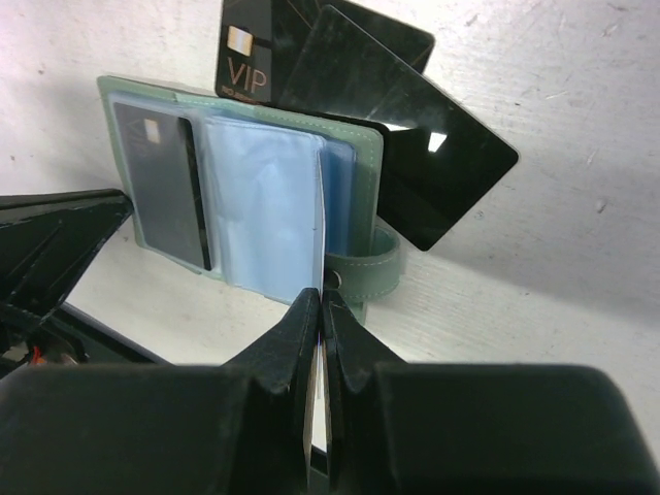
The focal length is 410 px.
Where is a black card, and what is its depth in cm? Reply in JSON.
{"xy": [443, 162], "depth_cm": 14.5}
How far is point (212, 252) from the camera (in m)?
0.218
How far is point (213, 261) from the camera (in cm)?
22.1
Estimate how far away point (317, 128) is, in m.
0.158
